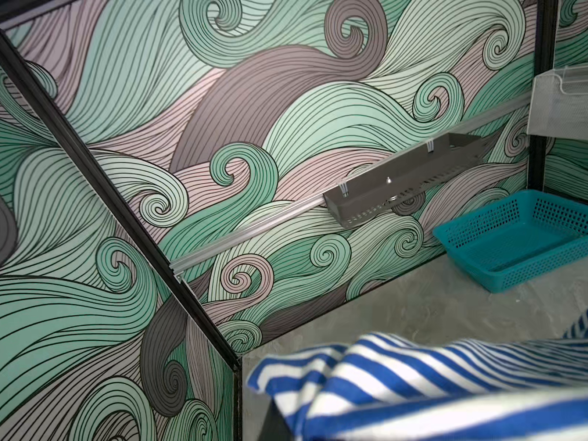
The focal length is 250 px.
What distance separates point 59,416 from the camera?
0.321 m

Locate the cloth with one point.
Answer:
[407,382]

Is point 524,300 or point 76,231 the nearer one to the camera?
point 76,231

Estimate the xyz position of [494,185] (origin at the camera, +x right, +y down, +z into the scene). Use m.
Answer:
(0.735, -0.118, 0.898)

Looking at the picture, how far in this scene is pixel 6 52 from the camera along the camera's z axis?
490 millimetres

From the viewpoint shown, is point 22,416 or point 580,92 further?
point 580,92

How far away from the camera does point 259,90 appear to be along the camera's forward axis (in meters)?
0.627

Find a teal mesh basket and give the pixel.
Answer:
(521, 236)

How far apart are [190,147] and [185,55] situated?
188mm

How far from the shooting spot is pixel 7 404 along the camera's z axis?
278 millimetres

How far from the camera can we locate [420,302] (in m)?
0.740

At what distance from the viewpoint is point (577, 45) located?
0.731 m

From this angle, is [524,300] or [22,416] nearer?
[22,416]

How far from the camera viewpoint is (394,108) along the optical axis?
2.369ft

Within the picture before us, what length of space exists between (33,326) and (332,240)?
68.4 cm

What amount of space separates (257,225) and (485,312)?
0.662 meters

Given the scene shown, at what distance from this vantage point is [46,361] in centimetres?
33.6

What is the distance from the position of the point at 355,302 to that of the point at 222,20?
2.715ft

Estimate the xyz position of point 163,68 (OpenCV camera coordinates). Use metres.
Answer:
(-0.296, -0.322, 0.571)
